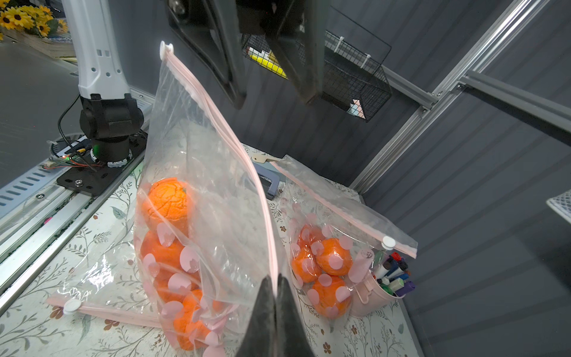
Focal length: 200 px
So how far away from us is point 455,94 in this picture?
A: 1284 millimetres
B: 589 millimetres
B: 589 millimetres
How far does point 414,327 sit from point 241,73?
A: 369 millimetres
B: 1223 millimetres
C: 202 millimetres
D: 672 millimetres
D: 672 millimetres
From where this photo was taken, how far away is point 241,73?
A: 113 millimetres
B: 228 millimetres
A: 113 millimetres
Find the depth of point 215,111.
A: 263 millimetres
B: 180 millimetres
C: 123 millimetres
D: 384 millimetres
C: 123 millimetres
closer one? point 414,327 / point 108,101
A: point 414,327
B: point 108,101
B: point 108,101
1000 millimetres — is point 88,160 closer than that to the camera?
A: No
B: Yes
B: Yes
what depth is point 64,74 at
A: 554 millimetres
B: 942 millimetres
A: 554 millimetres
